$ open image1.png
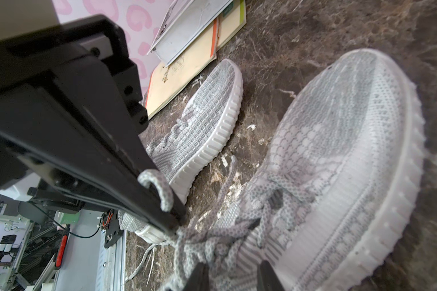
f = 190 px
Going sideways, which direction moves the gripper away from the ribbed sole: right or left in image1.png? Left.
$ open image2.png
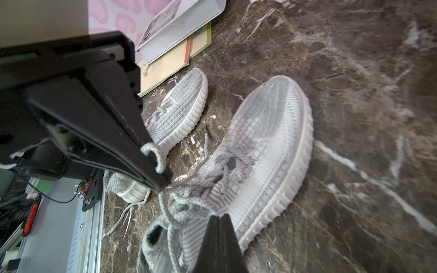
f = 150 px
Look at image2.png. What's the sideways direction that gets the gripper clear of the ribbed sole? Left.
